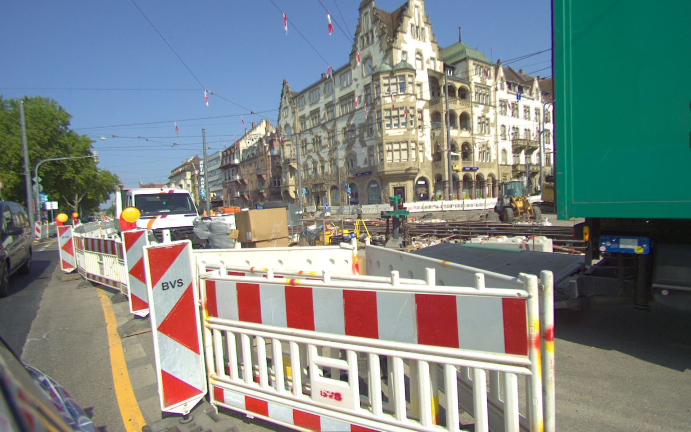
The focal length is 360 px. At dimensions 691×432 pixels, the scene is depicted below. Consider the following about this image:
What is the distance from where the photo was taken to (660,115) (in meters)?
2.66

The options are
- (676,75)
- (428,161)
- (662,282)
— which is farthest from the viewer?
(428,161)

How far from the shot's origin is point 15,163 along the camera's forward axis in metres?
41.9

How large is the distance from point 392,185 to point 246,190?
150ft

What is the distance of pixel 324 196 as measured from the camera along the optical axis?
52.5 m

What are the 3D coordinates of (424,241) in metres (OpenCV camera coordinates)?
(3.16, 0.96, 13.46)

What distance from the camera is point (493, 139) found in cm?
4685

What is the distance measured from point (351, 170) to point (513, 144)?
82.7 feet

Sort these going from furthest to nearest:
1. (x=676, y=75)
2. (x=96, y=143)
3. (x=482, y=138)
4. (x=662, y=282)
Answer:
(x=96, y=143), (x=482, y=138), (x=662, y=282), (x=676, y=75)

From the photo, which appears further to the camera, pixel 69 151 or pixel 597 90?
pixel 69 151

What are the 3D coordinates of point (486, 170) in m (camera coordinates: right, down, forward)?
(18.52, -5.48, 45.61)

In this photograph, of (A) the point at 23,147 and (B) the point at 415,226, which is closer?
(B) the point at 415,226

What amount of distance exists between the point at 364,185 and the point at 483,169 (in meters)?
15.3

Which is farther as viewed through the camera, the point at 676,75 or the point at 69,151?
the point at 69,151

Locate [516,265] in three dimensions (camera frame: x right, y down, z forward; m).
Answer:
(2.30, 0.64, 4.66)

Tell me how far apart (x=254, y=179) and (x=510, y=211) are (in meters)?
58.6

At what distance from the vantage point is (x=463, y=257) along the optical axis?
5290 mm

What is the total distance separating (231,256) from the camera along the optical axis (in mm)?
6194

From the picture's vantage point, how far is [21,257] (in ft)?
29.0

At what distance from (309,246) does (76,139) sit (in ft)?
192

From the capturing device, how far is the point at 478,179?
48241 mm

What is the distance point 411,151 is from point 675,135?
124ft

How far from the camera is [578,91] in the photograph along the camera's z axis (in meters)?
3.00
